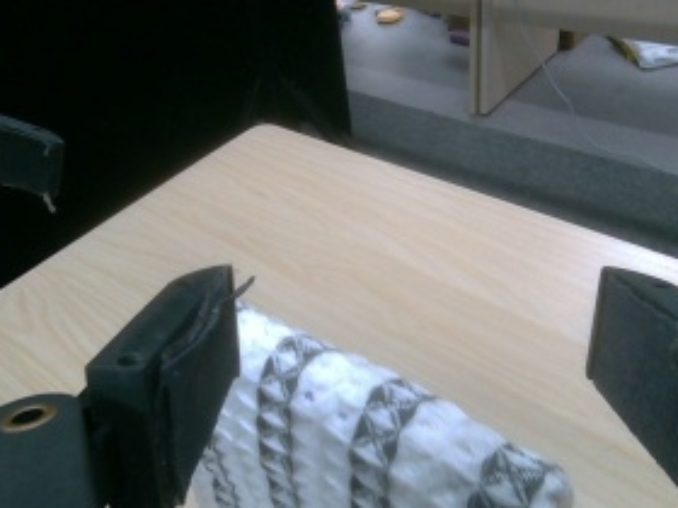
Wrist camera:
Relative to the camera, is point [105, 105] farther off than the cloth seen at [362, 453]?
yes
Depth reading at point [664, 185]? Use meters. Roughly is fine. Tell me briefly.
1.4 metres from the camera.
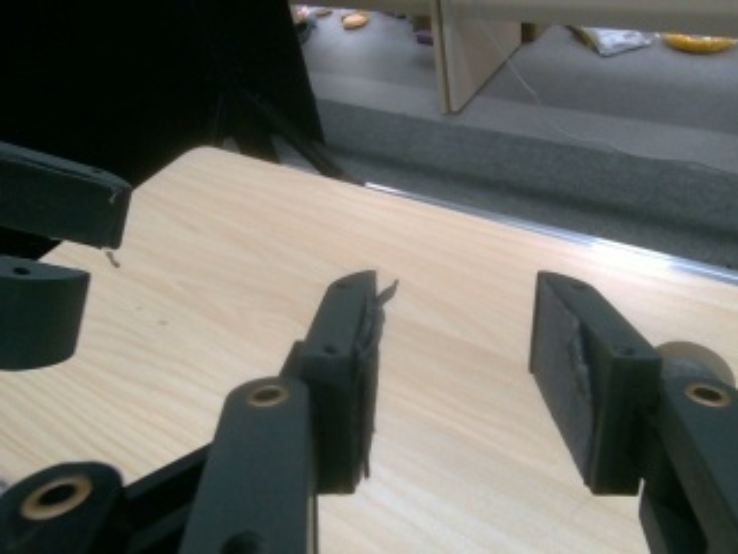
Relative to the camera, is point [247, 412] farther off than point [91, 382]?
no
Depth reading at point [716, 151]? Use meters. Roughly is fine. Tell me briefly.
1.3 metres from the camera.
